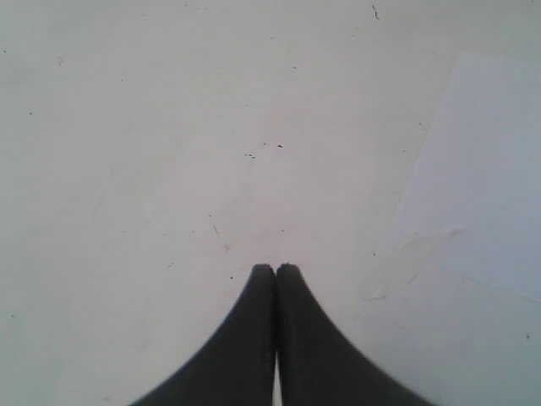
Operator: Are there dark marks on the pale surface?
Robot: Yes, small dark specks and scuffs are scattered across it.
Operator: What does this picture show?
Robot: A dark, two-pronged gripper points at a pale, scuffed surface, with a plain whitish sheet, probably paper, and what looks like a piece of clear tape on the right.
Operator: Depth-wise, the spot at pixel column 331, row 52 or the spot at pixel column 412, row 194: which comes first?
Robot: the spot at pixel column 412, row 194
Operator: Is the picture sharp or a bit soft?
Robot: A bit soft.
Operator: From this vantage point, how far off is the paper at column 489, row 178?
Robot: 27.9 cm
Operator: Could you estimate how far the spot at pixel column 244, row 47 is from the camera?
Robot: 41.4 cm
